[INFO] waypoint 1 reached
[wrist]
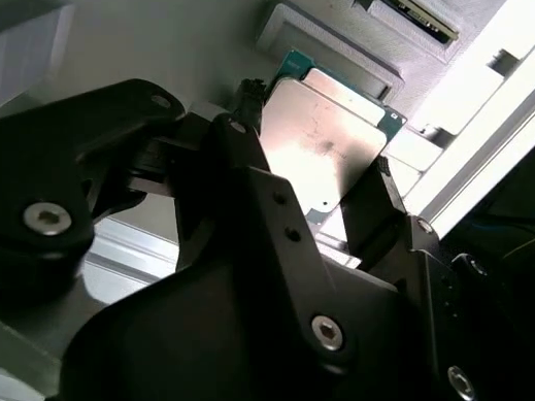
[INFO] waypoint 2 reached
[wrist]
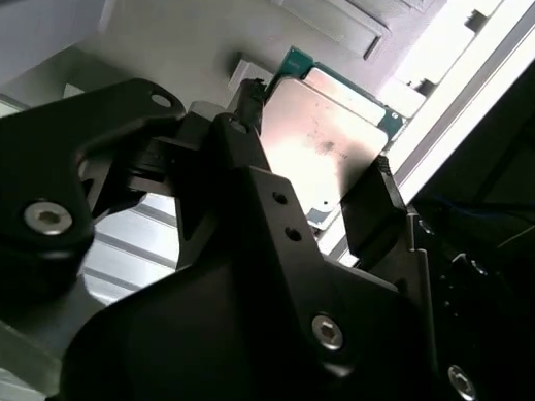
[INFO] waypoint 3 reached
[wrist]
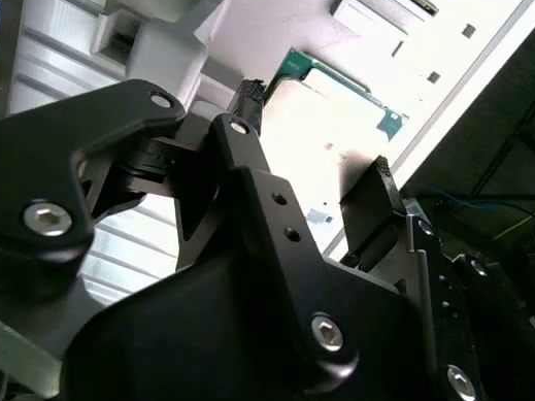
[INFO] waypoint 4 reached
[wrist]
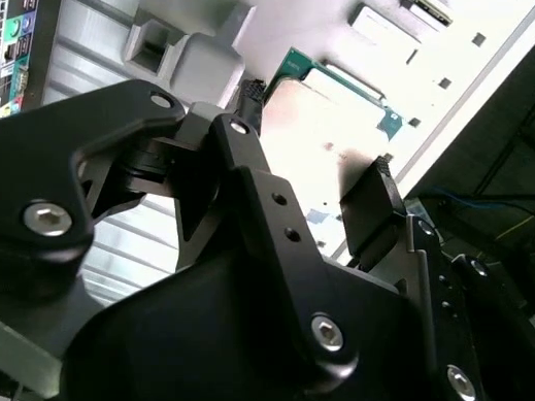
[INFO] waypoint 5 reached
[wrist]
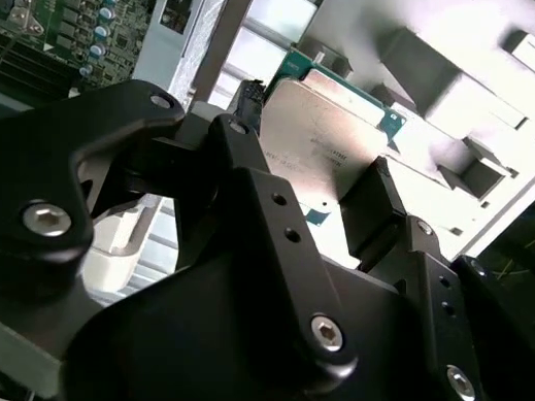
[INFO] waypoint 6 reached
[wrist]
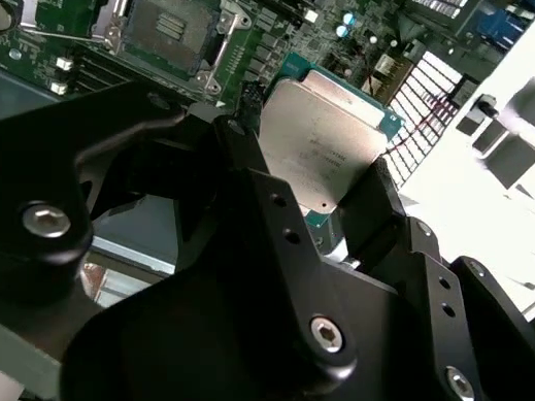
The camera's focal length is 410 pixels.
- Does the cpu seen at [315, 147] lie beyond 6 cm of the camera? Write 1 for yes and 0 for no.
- 1
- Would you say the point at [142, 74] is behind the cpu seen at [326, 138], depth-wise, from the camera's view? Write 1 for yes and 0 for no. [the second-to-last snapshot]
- 1
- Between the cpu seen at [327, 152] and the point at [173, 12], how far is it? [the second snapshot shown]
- 11.8 cm
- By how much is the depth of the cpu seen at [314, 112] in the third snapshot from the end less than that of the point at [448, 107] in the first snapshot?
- 4.4 cm
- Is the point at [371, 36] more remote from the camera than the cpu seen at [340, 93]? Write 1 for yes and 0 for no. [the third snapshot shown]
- 1
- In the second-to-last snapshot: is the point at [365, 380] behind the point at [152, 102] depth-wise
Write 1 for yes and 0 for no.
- 0
